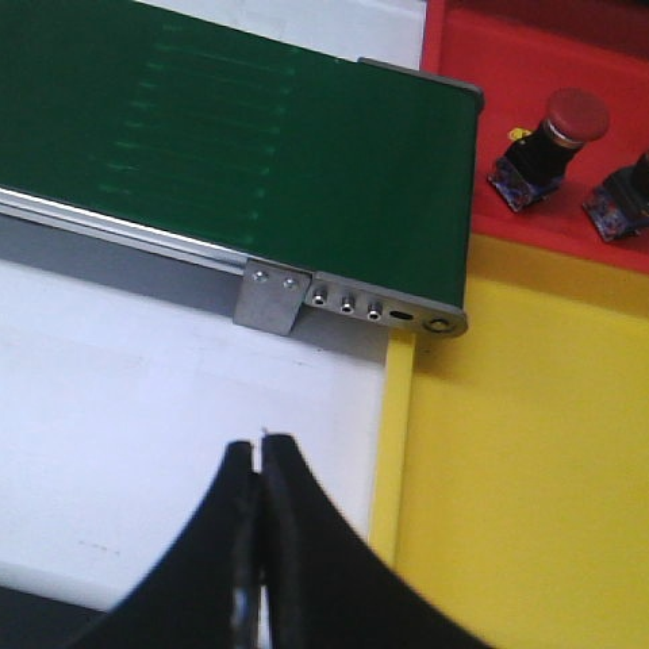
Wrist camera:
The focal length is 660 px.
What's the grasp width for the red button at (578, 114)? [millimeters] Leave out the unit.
36
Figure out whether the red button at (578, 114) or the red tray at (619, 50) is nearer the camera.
red button
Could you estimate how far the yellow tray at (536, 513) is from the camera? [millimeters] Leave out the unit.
354
